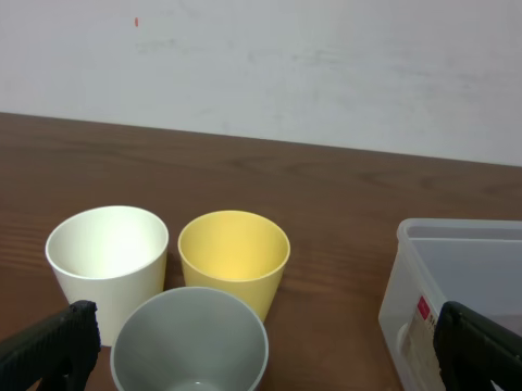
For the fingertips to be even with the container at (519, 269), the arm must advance 16.6 cm.
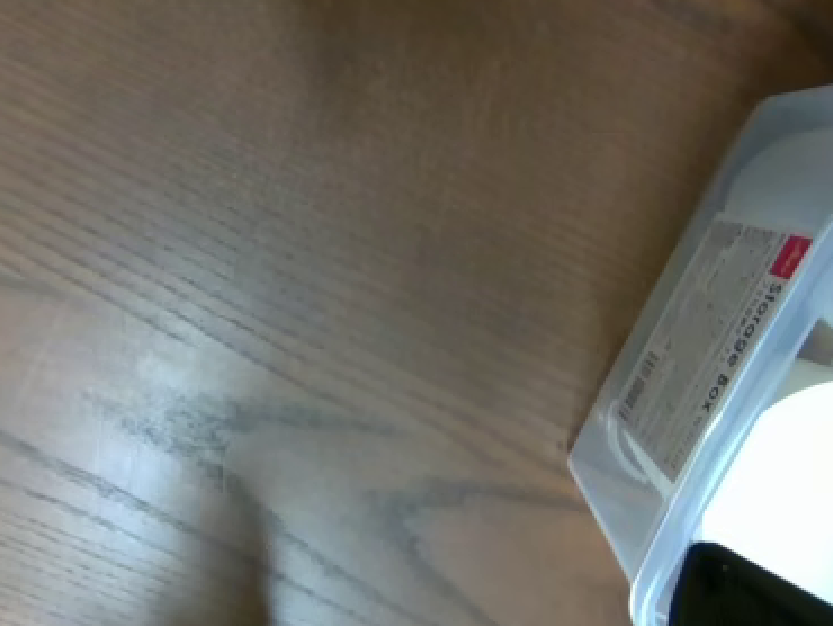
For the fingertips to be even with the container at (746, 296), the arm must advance 12.3 cm.
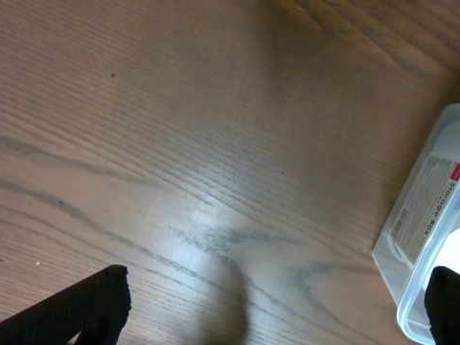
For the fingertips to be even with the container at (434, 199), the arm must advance 12.0 cm.
